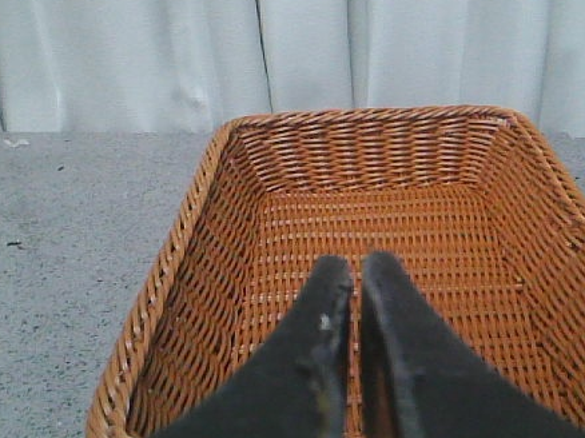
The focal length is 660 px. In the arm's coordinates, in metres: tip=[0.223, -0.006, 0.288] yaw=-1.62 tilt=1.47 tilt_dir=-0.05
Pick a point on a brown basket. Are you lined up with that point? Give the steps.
Brown basket: at (179, 294)
Going straight down, the gripper lands: below the image
Gap right in the image ≈ -0.082 m
Gap up in the image ≈ 0.179 m
Image right, in the arm's axes = (cos(yaw), sin(yaw)) = (cos(-1.62), sin(-1.62)) = (-0.049, -0.999)
Image up, in the arm's axes = (-sin(yaw), cos(yaw)) = (0.999, -0.049)
Move = gap right * image right + gap up * image up = -0.082 * (-0.049, -0.999) + 0.179 * (0.999, -0.049) = (0.183, 0.073) m
Goal = tip + move = (0.223, -0.006) + (0.183, 0.073) = (0.406, 0.067) m
Length of the move = sqrt(0.183^2 + 0.073^2) = 0.197 m
Lined up (within 0.02 m)? 0.197 >= 0.02, so no
